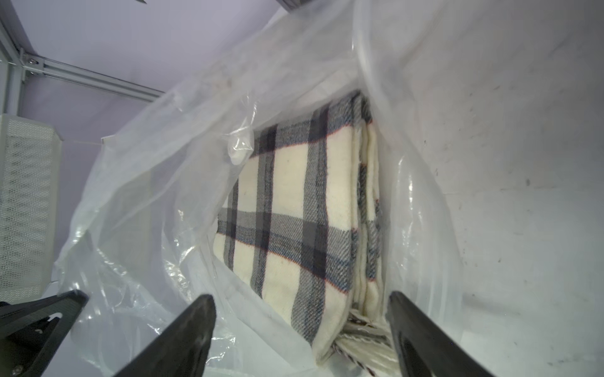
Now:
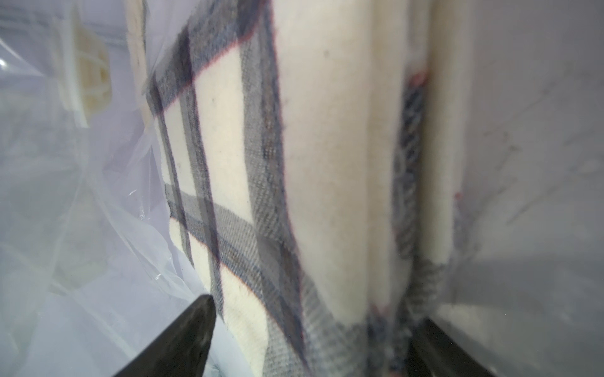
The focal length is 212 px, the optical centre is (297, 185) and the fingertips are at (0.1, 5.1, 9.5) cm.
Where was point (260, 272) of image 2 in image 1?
[301, 243]
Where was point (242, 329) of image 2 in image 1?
[278, 292]
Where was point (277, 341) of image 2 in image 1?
[305, 283]
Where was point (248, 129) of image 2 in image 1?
[308, 175]
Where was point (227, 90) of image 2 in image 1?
[298, 158]
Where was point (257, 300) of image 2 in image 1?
[295, 263]
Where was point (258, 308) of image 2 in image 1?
[295, 269]
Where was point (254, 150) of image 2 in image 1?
[310, 183]
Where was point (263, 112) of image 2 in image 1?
[318, 169]
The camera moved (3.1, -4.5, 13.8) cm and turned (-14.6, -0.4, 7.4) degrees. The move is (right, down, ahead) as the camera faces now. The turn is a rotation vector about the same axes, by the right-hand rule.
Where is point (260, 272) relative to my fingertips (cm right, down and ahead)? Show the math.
Match in image 1: (301, 243)
Lens distortion: small
Corrected for the turn = (301, 243) rotated by (14.6, 0.4, -7.4) degrees = (306, 187)
Shift in y = 187 - 272 = -85 px
Pixels from centre = 187 - 185 = 2 px
Depth = (focal length * move down - pixels from centre * move ahead) / shift = (212 * (-4.5) - 2 * 13.8) / (-85) = (-954 - 27.6) / (-85) = -981.6 / (-85) = 11.5 cm
Right of the camera ~ -2.0 cm
Down from the camera ~ 4.5 cm
Offset = (right, down, depth) - fingertips = (-2.0, 4.5, 11.5) - (0.1, 5.1, 9.5) = (-2.1, -0.6, 2.0) cm
Between the fingers? no
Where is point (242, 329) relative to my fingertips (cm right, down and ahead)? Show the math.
Match in image 1: (278, 292)
Lens distortion: small
Corrected for the turn = (278, 292) rotated by (14.6, 0.4, -7.4) degrees = (291, 232)
Shift in y = 232 - 329 = -97 px
Pixels from centre = 232 - 185 = 47 px
Depth = (focal length * move down - pixels from centre * move ahead) / shift = (212 * (-4.5) - 47 * 13.8) / (-97) = (-954 - 648.6) / (-97) = -1602.6 / (-97) = 16.5 cm
Right of the camera ~ -4.3 cm
Down from the camera ~ 10.5 cm
Offset = (right, down, depth) - fingertips = (-4.3, 10.5, 16.5) - (0.1, 5.1, 9.5) = (-4.4, 5.4, 7.0) cm
Between the fingers? no
